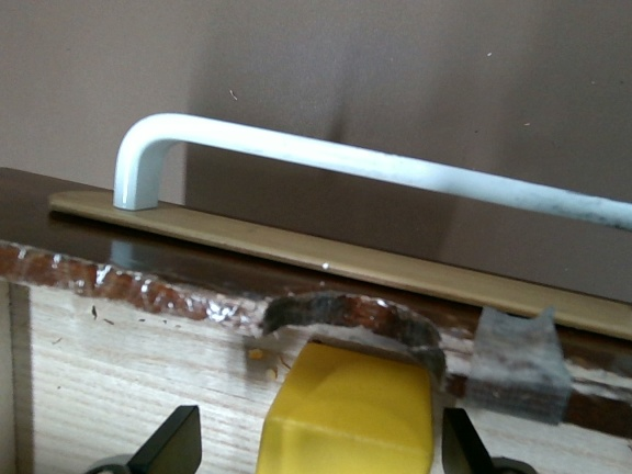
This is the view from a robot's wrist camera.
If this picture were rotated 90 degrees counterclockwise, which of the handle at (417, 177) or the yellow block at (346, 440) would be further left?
the handle
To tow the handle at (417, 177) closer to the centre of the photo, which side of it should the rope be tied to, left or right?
left
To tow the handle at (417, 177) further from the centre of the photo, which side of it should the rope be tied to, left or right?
right
